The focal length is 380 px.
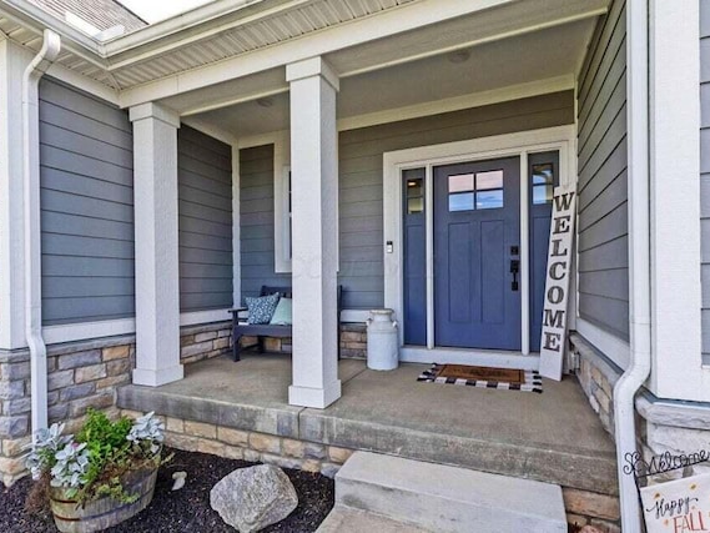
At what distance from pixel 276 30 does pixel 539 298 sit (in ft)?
9.10

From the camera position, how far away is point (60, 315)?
8.56 feet

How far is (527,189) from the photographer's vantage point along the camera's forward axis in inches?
125

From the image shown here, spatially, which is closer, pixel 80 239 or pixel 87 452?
pixel 87 452

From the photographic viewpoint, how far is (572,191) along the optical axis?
9.39 feet

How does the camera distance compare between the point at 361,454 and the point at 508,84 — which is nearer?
the point at 361,454

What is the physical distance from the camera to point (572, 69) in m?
2.80

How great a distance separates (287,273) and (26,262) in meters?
2.08

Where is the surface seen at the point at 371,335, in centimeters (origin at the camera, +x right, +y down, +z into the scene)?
(14, 60, 330)

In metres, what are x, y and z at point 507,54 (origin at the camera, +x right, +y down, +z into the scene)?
(1.04, -1.45, 2.59)

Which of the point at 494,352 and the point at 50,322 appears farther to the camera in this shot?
the point at 494,352

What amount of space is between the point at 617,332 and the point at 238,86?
277 centimetres

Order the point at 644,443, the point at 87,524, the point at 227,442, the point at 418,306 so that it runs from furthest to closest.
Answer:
the point at 418,306 > the point at 227,442 > the point at 87,524 > the point at 644,443

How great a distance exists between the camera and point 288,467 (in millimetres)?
2300

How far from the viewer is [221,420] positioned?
8.11ft

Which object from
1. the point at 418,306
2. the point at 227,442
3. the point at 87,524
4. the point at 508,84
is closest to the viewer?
the point at 87,524

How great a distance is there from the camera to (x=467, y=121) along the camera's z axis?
10.8 feet

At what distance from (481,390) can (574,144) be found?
6.66 ft

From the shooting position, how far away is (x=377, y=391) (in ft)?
8.66

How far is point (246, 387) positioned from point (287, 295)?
51.3 inches

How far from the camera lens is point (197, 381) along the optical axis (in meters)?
2.96

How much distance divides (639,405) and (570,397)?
3.41 feet

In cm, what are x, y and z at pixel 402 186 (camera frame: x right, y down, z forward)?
(45, -75, 360)
